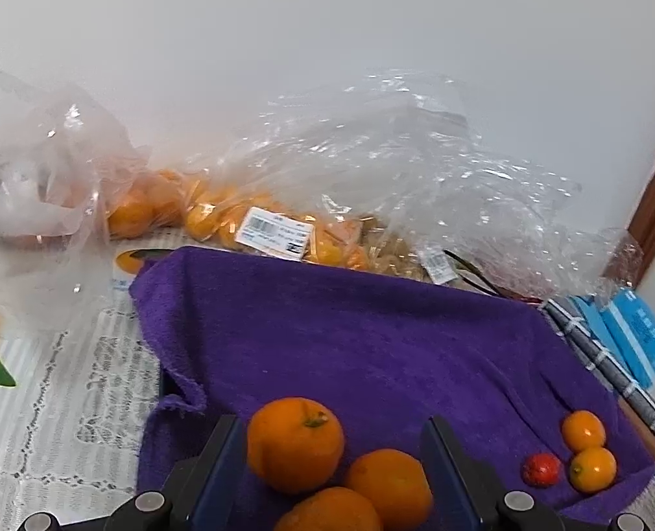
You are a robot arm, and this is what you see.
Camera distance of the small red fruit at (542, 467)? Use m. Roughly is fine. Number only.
0.19
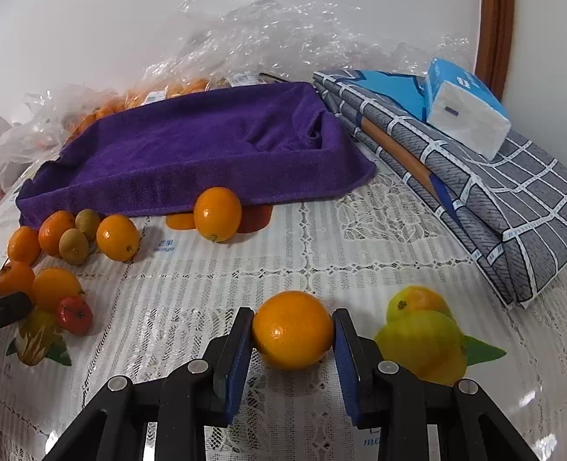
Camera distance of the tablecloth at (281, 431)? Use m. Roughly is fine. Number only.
0.09
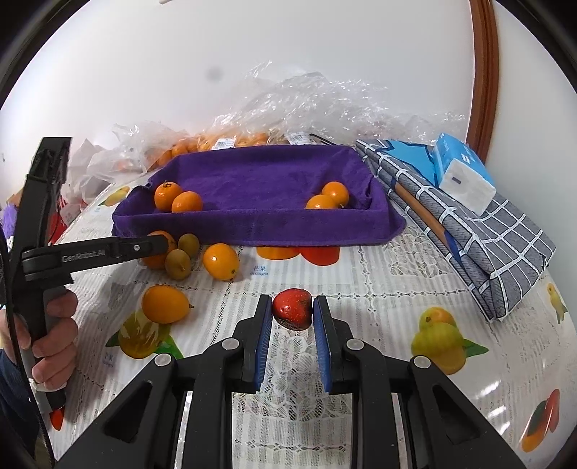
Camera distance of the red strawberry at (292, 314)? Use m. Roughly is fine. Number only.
0.11
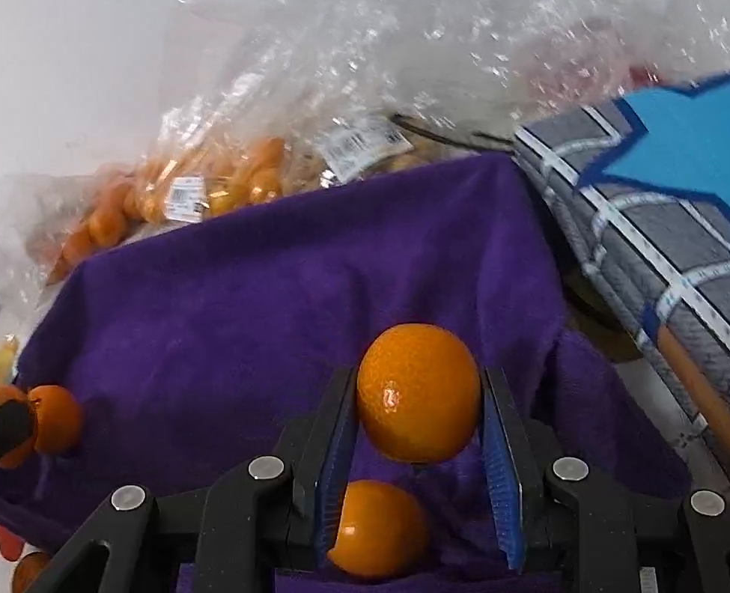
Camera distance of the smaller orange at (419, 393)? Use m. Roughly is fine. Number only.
0.10
